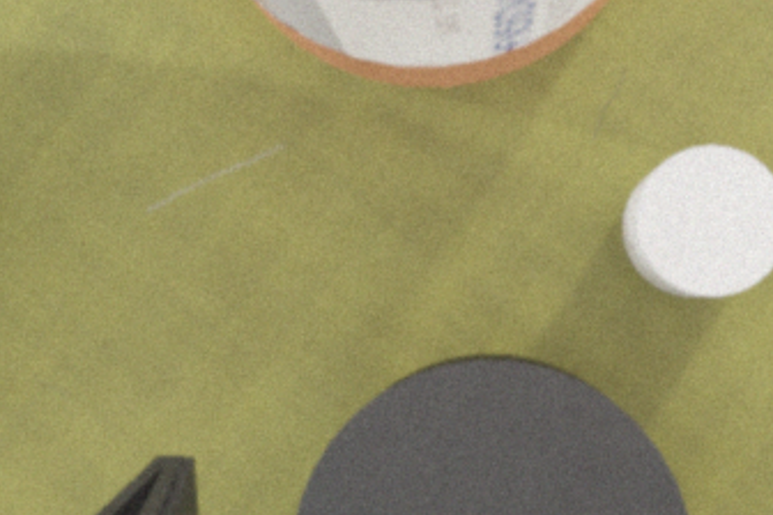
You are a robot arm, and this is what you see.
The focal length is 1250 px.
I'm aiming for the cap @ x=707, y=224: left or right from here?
right

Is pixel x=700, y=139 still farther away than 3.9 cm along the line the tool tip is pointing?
no

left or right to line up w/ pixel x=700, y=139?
right

